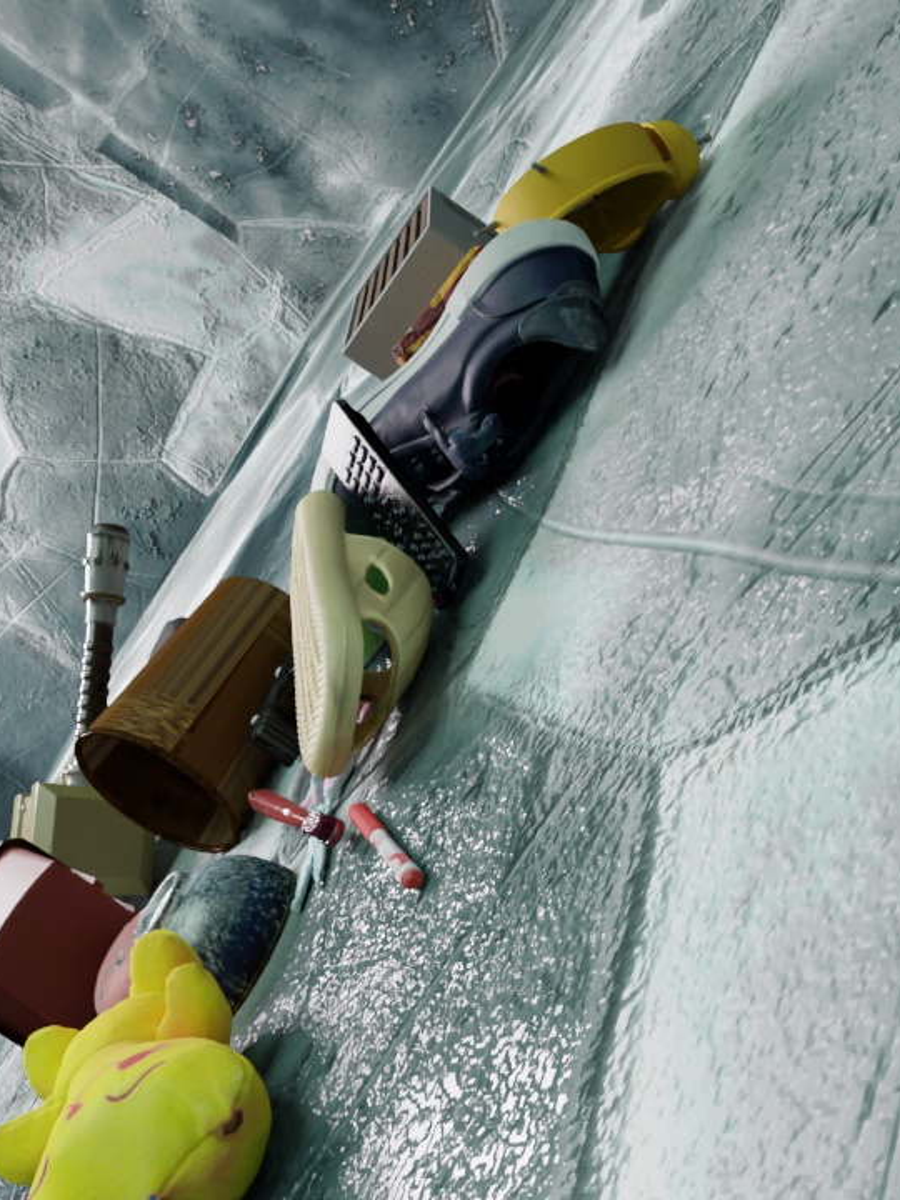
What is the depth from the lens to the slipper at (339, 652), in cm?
90.5
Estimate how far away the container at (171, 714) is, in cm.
111.0
